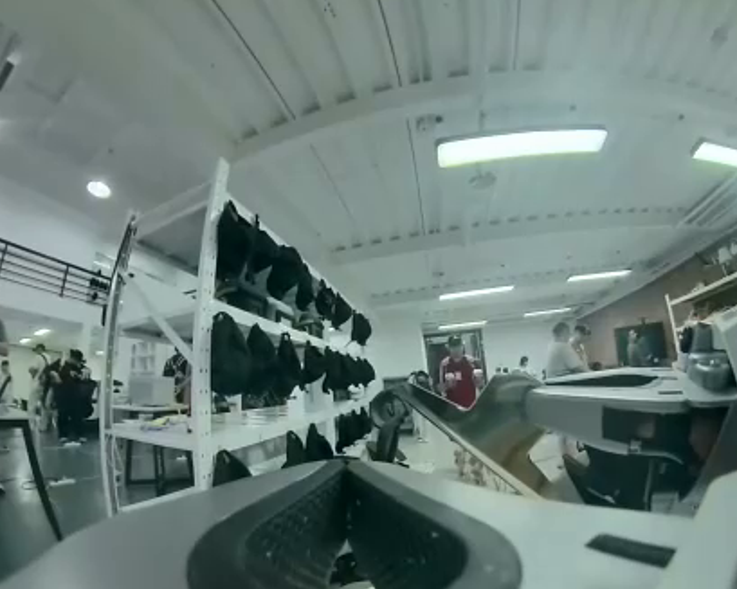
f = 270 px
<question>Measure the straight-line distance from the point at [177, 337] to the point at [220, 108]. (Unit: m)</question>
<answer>1.65 metres</answer>
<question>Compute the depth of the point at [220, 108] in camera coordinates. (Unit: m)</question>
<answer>1.52 metres</answer>
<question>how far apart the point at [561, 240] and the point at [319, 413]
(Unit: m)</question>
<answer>4.02 metres</answer>
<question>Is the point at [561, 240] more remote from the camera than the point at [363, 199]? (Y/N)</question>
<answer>Y</answer>
